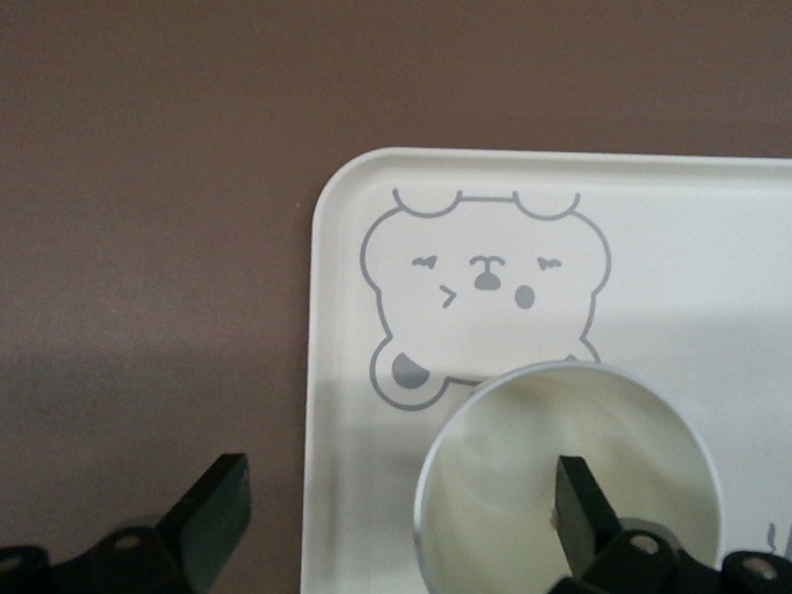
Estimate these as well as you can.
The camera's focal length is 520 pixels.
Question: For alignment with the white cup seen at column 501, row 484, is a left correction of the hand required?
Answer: No.

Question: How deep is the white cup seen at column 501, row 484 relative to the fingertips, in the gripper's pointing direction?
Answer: 1.6 inches.

